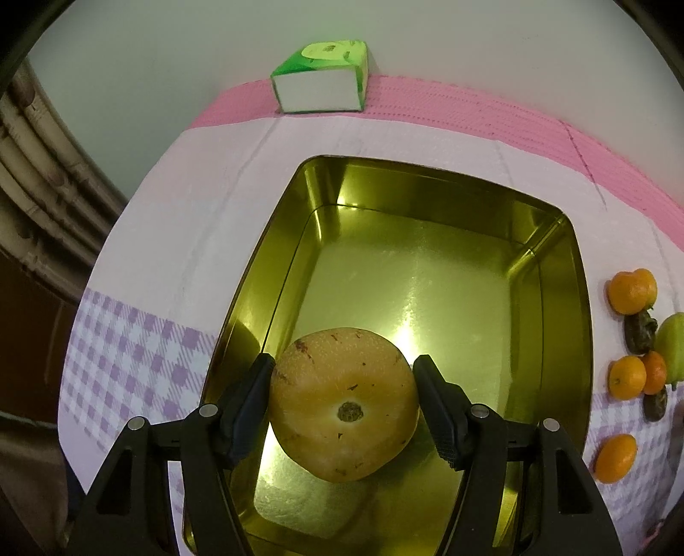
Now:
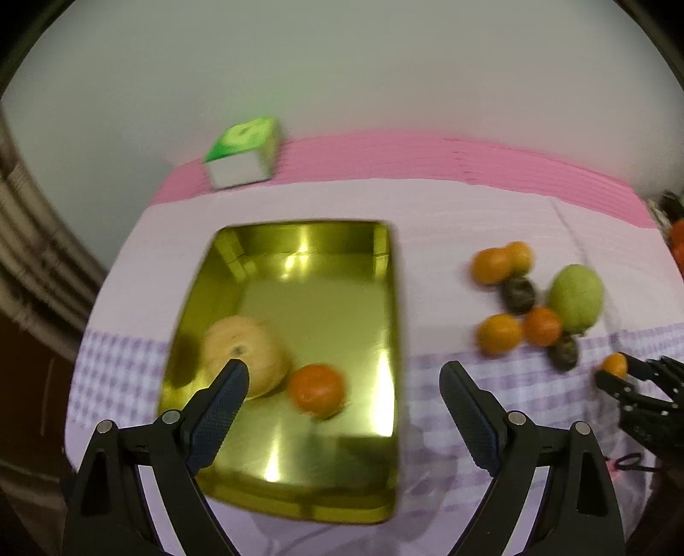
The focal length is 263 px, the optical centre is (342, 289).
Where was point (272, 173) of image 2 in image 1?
[365, 104]
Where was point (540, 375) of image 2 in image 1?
[636, 423]
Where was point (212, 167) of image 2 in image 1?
[284, 83]
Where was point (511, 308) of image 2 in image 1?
[631, 346]
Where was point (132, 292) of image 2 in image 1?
[151, 238]
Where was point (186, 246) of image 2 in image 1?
[237, 179]
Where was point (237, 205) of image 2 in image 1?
[317, 134]
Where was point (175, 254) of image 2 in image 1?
[219, 189]
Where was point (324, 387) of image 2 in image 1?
hidden
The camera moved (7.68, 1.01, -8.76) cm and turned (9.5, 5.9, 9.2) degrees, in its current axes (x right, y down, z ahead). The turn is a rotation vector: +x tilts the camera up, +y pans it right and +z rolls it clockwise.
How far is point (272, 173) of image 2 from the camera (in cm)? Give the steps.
Match in image 1: (365, 104)
Lens distortion: too large to triangulate
Estimated depth: about 37.0 cm
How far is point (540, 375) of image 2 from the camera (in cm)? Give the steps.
Match in image 1: (636, 423)
Lens distortion: too large to triangulate
Estimated depth: about 18.4 cm
